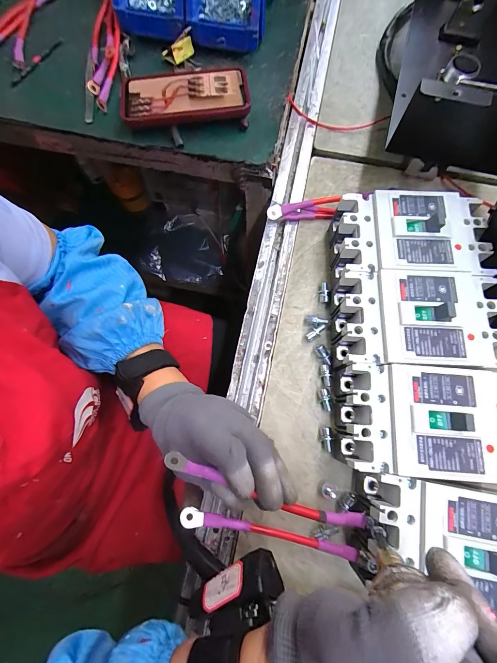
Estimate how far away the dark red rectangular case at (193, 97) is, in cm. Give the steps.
Opposite edges: (119, 103), (249, 92)
Actual size ≈ 16.9 cm
Apparent size = sqrt((249 - 119)^2 + (103 - 92)^2) = 130 px
Focal length ≈ 300 px
Distance from the camera = focal length * actual size / apparent size = 300 * 16.9 / 130 = 39.0 cm
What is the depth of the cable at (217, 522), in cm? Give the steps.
Opposite edges: (179, 515), (357, 551)
Actual size ≈ 15.5 cm
Apparent size = sqrt((357 - 179)^2 + (551 - 515)^2) = 182 px
Distance from the camera = focal length * actual size / apparent size = 300 * 15.5 / 182 = 25.5 cm
